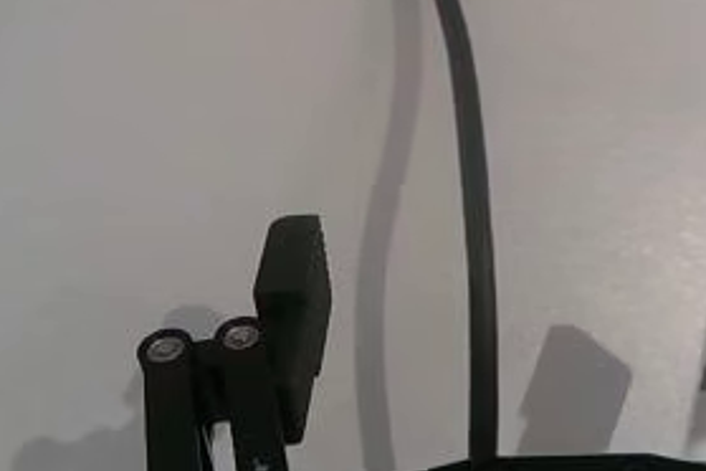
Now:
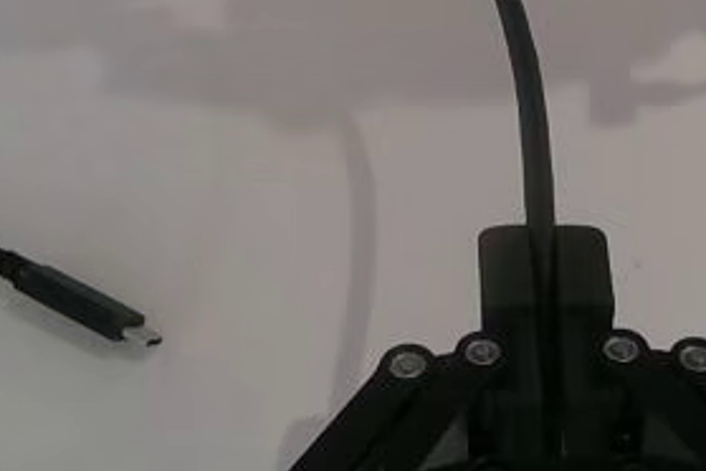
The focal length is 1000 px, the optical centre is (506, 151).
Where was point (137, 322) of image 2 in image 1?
out of view
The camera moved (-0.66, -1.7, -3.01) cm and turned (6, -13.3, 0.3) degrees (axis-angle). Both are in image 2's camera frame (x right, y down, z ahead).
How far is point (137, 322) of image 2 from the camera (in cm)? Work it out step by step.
Match in image 1: out of view, so can't triangulate
Depth by eye ≈ 22.1 cm
